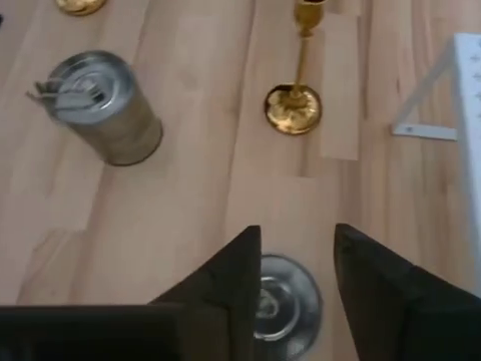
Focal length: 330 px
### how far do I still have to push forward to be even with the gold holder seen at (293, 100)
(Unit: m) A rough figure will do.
0.28 meters

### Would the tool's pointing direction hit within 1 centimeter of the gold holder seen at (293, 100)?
no

